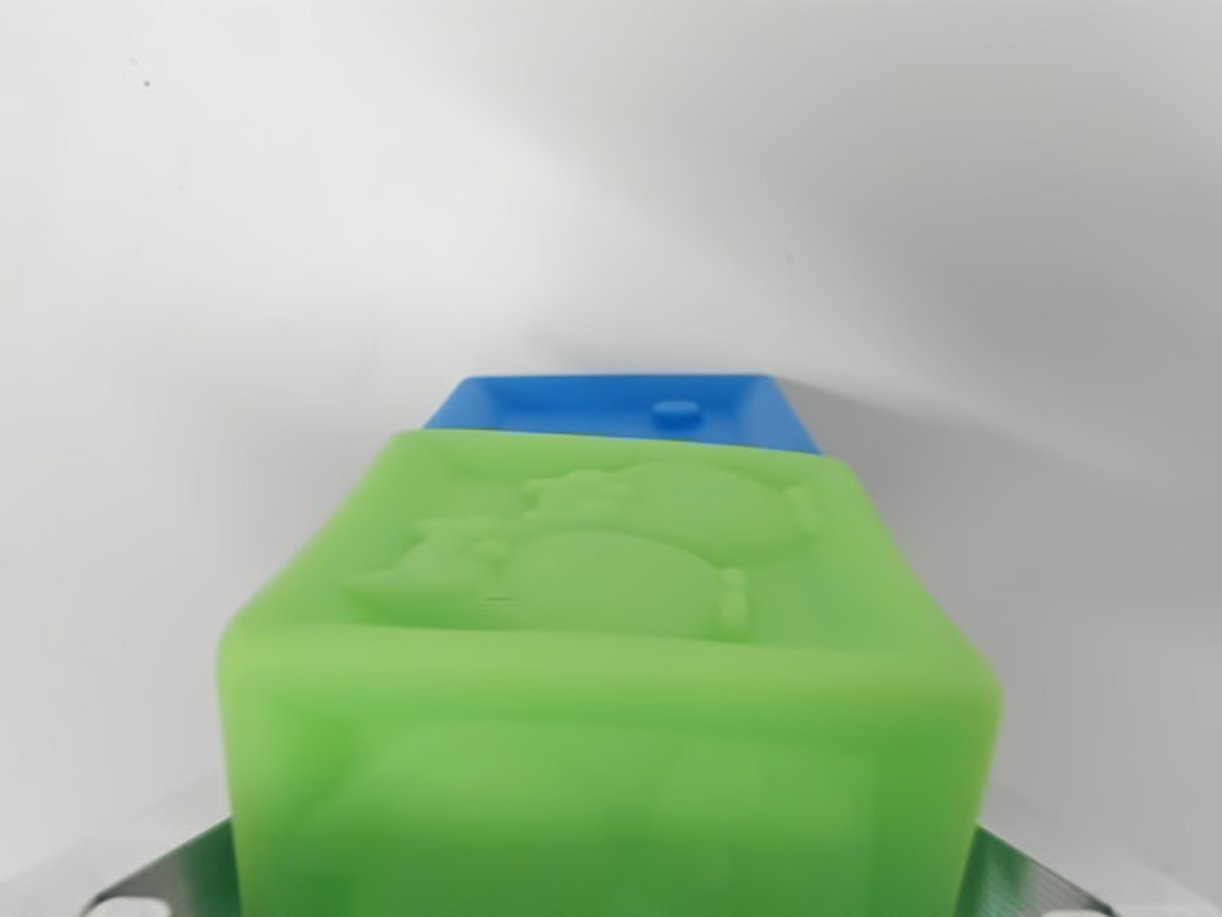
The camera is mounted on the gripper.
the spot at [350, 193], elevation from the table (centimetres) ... 0.0
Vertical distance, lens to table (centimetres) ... 16.5
